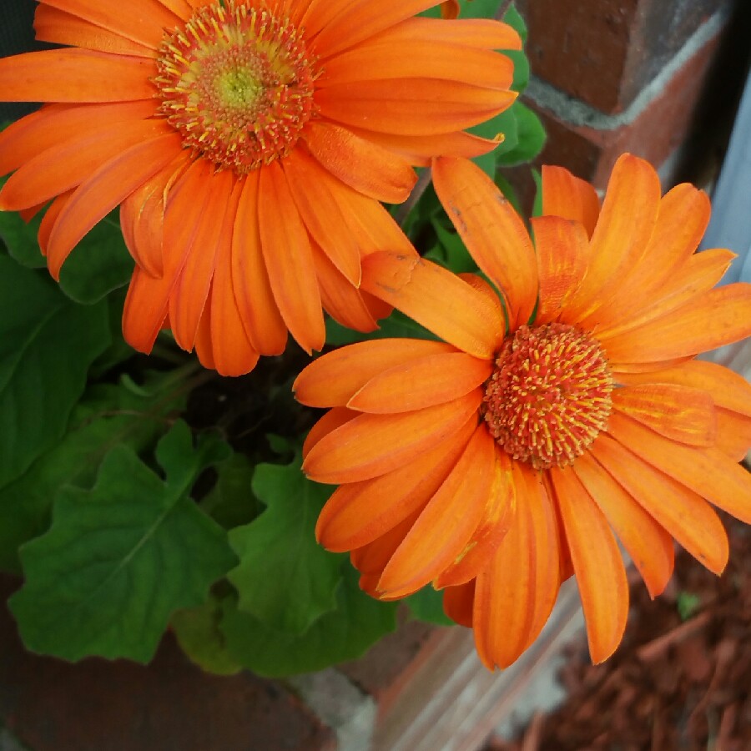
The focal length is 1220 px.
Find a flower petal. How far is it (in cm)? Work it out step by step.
Pixel: (593, 566)
Opposite edges: (570, 469), (613, 651)
Size in the image = √((613 - 570)² + (651 - 469)²) = 187 px
Physical size ≈ 3.5 cm
Depth = focal length × physical size / size in the image = 1220 × 3.5 / 187 = 22.8 cm
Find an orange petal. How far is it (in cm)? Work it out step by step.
Pixel: (507, 590)
Opposite edges: (492, 668), (517, 463)
Size in the image = √((517 - 492)² + (668 - 463)²) = 207 px
Physical size ≈ 3.8 cm
Depth = focal length × physical size / size in the image = 1220 × 3.8 / 207 = 22.4 cm
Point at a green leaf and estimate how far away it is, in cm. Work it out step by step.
Pixel: (123, 556)
Opposite edges: (41, 651), (219, 442)
Size in the image = √((219 - 41)² + (651 - 442)²) = 275 px
Physical size ≈ 6.3 cm
Depth = focal length × physical size / size in the image = 1220 × 6.3 / 275 = 27.9 cm
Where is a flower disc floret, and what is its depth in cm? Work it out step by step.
Pixel: (548, 395)
Opposite edges: (533, 465), (563, 325)
Size in the image = √((563 - 533)² + (465 - 325)²) = 143 px
Physical size ≈ 2.7 cm
Depth = focal length × physical size / size in the image = 1220 × 2.7 / 143 = 23.0 cm
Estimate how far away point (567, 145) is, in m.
0.351
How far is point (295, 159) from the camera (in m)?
0.228
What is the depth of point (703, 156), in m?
0.404
